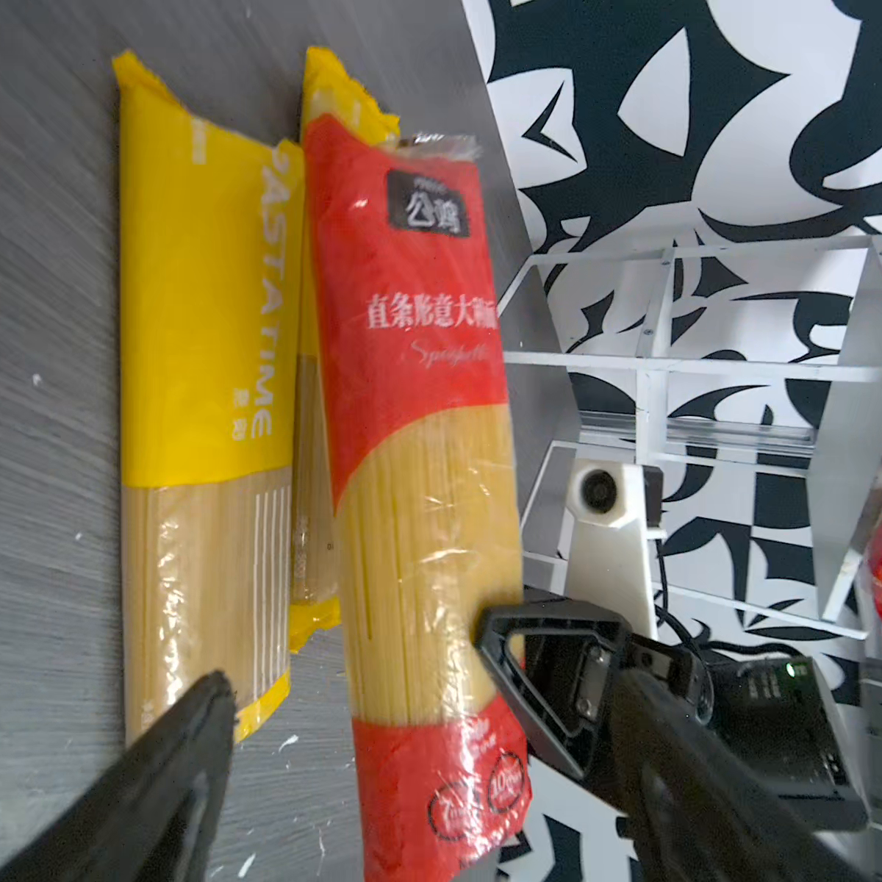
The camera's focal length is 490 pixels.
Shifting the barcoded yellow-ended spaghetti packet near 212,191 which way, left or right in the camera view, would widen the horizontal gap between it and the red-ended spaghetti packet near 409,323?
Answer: Left
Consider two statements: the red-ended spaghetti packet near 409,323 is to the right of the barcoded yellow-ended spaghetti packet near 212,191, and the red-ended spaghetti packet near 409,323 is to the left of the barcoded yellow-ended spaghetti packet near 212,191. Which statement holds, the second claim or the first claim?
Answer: The first claim
